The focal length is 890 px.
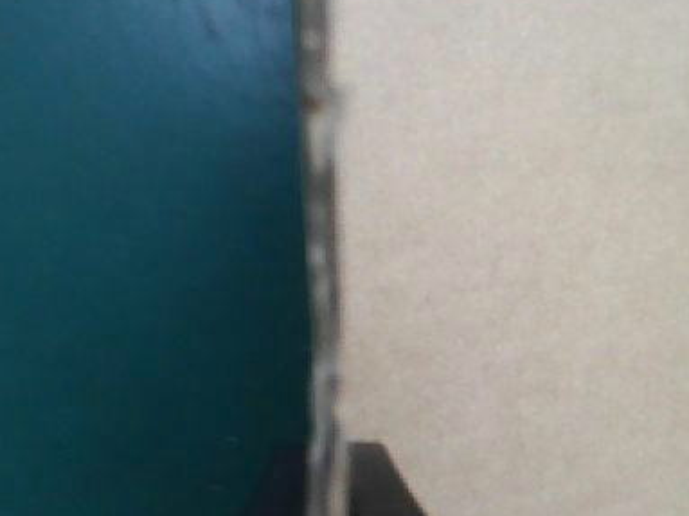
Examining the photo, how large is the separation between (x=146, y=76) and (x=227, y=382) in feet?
0.24

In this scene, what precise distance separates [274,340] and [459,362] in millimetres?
45

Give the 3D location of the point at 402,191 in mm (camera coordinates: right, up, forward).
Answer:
(13, 15, 204)

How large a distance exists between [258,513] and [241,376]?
121 millimetres

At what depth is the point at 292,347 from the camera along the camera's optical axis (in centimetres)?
21.4

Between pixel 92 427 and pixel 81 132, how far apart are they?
0.07 m

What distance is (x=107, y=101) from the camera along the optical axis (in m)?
0.20

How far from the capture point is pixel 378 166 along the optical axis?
0.664 feet

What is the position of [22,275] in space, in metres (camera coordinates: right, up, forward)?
(-0.075, -0.004, 0.208)

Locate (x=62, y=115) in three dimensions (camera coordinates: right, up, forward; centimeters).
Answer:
(-6.3, 3.2, 20.0)

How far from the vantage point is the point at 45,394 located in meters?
0.21

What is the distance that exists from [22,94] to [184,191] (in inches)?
1.62

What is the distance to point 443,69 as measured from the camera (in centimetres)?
19.9

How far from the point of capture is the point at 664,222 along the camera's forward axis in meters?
0.21

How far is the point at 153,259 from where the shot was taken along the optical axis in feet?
0.68

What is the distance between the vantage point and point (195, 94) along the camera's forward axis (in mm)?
200

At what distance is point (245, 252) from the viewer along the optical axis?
0.21m

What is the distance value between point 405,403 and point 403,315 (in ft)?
0.07
